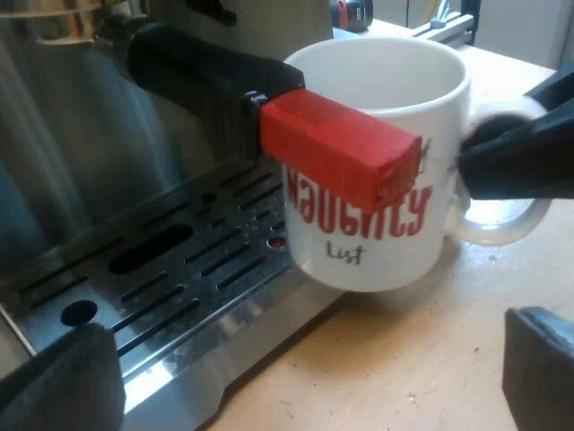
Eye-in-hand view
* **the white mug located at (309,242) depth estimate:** 26.2 centimetres
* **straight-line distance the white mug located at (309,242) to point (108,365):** 15.6 centimetres
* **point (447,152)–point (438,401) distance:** 14.8 centimetres
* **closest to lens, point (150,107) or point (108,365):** point (108,365)
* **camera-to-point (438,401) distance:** 30.3 centimetres
